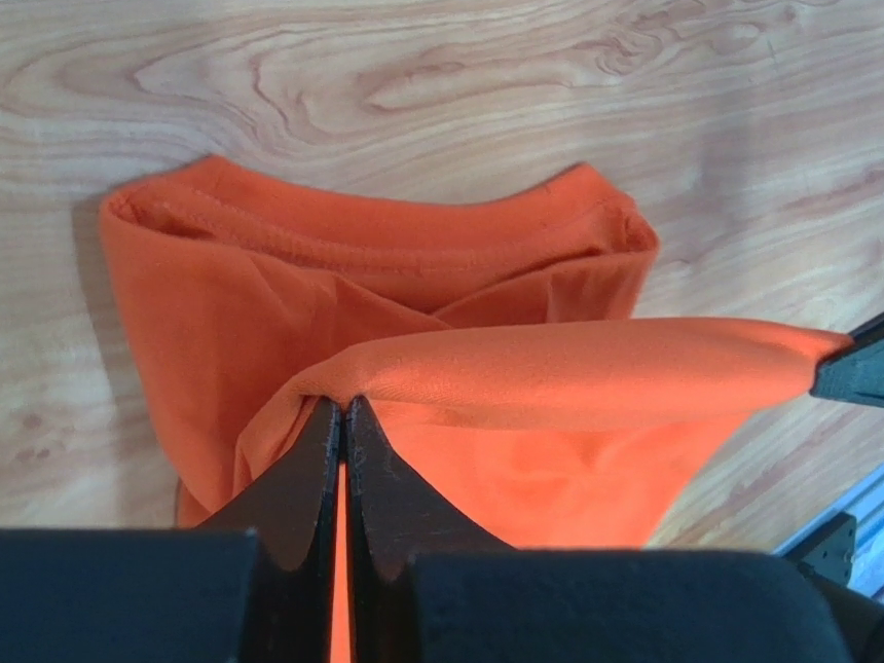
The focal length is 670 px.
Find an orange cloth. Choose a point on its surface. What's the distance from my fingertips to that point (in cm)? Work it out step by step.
Where the fingertips would meet: at (342, 413), depth ≈ 14.9 cm
Orange cloth: at (302, 292), depth ≈ 23.2 cm
Ahead = object depth - fingertip depth = 23.2 - 14.9 = 8.3 cm
Right of the fingertips ≈ -1.4 cm
Down from the fingertips ≈ -3.1 cm
Distance = √(ahead² + right² + down²) = √(8.3² + (-1.4)² + (-3.1)²) = 9.0 cm
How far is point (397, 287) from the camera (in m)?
0.258
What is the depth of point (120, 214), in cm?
20.1
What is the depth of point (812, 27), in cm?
38.4
